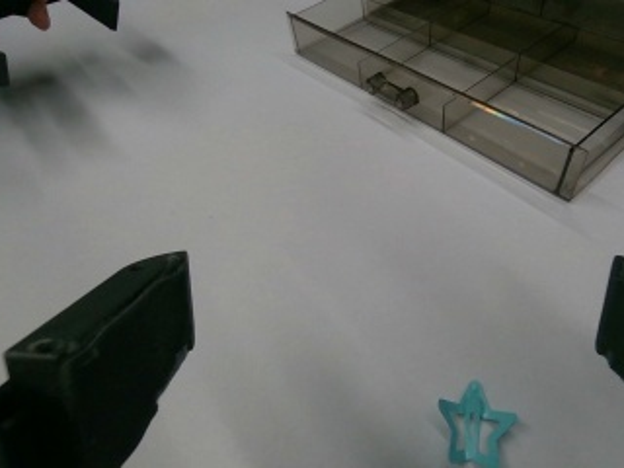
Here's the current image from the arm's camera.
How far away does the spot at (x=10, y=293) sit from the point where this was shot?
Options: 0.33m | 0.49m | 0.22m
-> 0.22m
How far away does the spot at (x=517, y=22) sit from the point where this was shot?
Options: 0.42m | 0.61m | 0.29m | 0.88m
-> 0.29m
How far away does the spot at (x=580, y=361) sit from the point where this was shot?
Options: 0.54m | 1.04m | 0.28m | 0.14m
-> 0.14m
